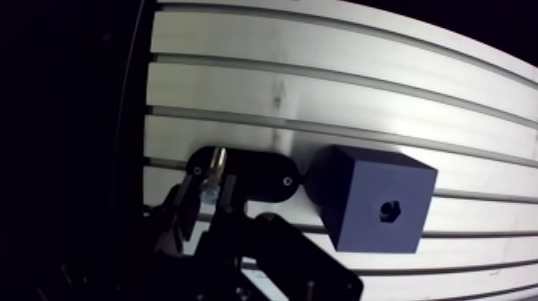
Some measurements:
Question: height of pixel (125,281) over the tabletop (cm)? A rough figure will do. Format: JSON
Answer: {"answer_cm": 20}

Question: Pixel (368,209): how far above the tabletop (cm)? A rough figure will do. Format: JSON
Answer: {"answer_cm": 7}

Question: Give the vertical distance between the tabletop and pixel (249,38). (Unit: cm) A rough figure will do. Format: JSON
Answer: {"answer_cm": 0}

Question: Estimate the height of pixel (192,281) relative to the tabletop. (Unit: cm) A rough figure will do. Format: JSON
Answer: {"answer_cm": 20}

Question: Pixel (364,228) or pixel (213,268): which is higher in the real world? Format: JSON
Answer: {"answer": "pixel (213,268)"}

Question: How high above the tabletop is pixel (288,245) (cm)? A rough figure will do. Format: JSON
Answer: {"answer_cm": 17}

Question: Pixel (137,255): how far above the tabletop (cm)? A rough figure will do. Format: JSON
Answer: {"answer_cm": 19}

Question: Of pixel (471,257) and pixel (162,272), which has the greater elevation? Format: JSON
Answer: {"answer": "pixel (162,272)"}

